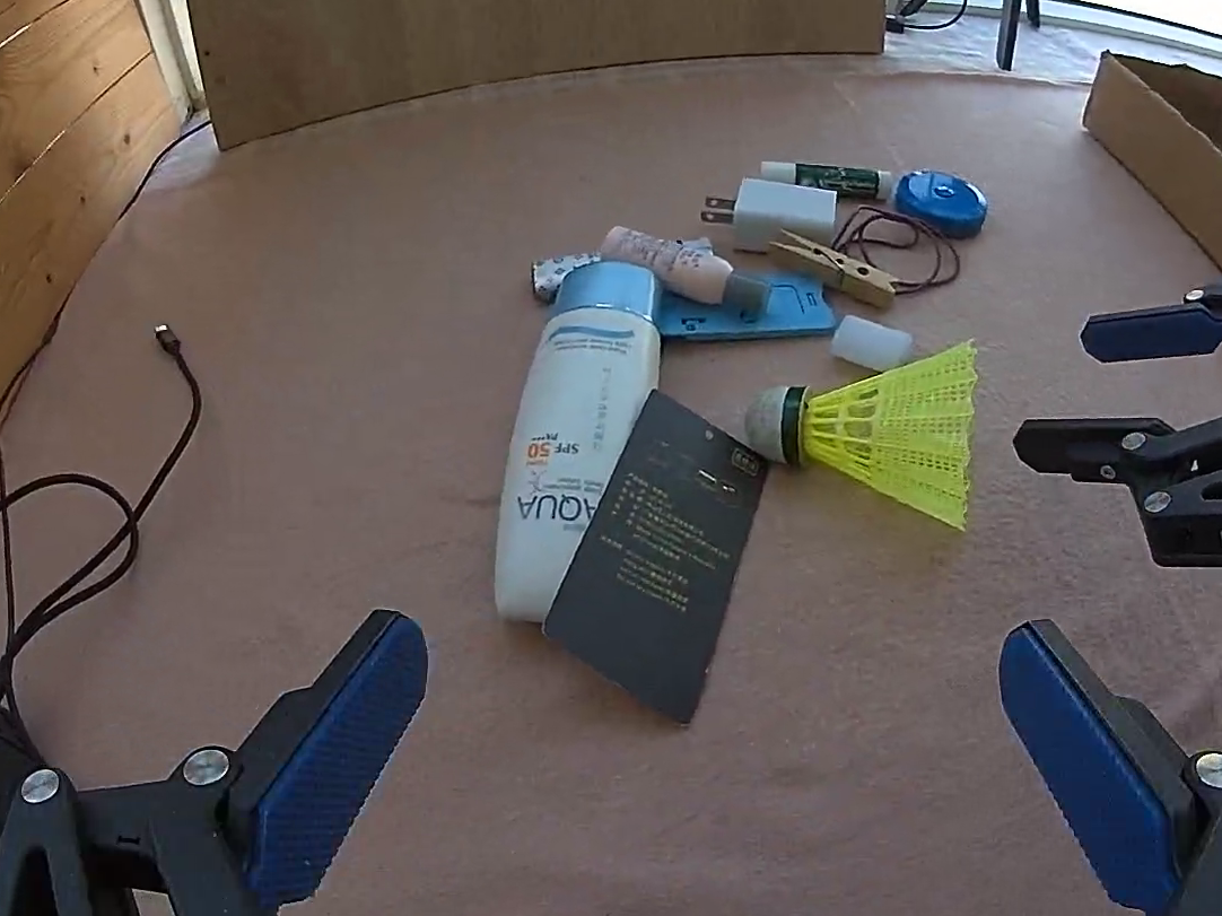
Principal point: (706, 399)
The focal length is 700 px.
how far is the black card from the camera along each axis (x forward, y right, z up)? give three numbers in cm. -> (19.6, -2.2, -5.8)
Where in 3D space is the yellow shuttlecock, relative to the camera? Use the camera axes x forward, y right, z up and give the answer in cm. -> (21.2, 5.6, -0.6)
